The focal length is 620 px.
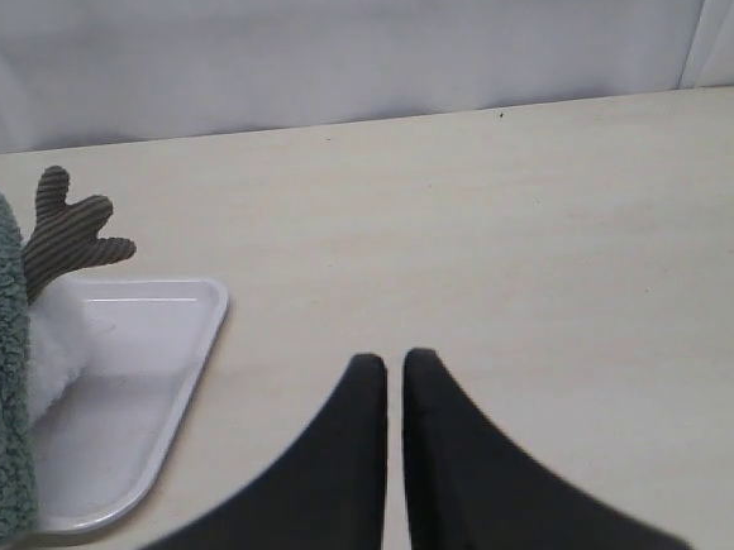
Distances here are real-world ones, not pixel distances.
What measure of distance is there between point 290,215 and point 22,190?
0.286m

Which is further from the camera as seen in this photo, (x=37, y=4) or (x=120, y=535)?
(x=37, y=4)

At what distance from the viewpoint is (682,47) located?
26.26 inches

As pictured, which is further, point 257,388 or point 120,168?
point 120,168

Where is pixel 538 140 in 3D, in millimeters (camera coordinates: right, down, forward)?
(171, -134, 618)

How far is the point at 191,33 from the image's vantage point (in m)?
0.638

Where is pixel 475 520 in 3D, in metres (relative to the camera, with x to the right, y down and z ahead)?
(0.011, 0.024, 0.062)

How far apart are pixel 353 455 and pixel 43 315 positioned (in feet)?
0.987

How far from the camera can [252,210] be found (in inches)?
21.62

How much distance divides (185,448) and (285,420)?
5.5 cm

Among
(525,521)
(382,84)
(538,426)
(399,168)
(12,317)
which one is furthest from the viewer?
(382,84)

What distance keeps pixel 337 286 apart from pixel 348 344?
6.3cm

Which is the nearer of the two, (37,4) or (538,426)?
(538,426)

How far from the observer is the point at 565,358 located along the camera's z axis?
1.238 ft

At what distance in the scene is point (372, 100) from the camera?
0.688 meters

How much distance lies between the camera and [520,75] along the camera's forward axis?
67.8cm

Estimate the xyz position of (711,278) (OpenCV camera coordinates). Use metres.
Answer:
(0.234, 0.002, 0.426)

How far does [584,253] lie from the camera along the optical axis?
461mm

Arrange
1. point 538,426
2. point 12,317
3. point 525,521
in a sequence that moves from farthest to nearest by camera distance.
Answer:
point 538,426, point 12,317, point 525,521

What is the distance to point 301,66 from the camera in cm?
66.2

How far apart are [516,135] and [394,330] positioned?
0.317 meters

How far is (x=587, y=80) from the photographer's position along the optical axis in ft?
2.246

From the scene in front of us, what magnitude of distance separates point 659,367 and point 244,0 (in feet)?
1.666
